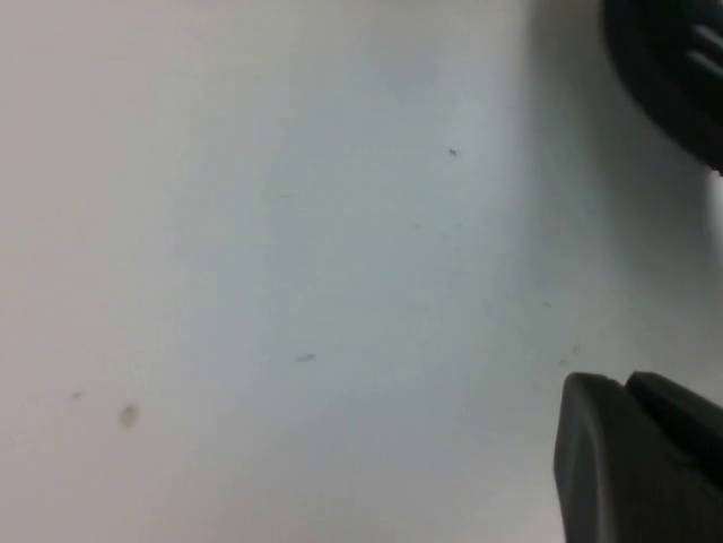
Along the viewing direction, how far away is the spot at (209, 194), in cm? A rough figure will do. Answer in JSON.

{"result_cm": 30}

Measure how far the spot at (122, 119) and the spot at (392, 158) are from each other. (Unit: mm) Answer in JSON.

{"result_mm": 126}

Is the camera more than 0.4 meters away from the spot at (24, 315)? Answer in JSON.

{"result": false}

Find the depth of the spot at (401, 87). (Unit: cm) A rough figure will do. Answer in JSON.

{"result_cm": 35}

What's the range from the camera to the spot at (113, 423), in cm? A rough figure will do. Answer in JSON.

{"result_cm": 27}

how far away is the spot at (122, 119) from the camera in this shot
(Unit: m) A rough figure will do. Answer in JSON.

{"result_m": 0.30}

